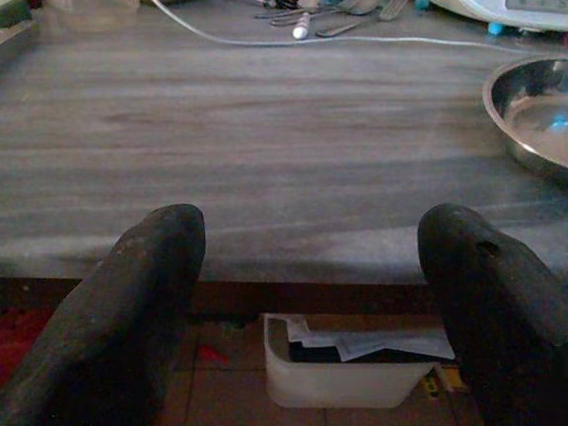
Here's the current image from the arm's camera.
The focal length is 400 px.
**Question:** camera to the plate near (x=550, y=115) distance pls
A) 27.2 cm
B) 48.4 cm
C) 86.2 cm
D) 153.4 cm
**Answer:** A)

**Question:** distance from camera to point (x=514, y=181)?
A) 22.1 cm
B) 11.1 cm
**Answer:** A)

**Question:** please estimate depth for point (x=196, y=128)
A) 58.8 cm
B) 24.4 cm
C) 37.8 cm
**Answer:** B)

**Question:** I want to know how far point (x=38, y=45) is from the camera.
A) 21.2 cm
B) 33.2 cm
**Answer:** B)

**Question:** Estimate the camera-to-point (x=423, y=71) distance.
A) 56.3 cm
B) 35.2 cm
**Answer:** B)

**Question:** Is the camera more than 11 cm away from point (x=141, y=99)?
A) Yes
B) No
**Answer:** A)

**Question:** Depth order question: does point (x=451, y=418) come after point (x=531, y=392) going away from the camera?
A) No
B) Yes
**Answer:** B)

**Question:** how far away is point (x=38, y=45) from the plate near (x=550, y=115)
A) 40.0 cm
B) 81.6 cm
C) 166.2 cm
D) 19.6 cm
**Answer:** A)

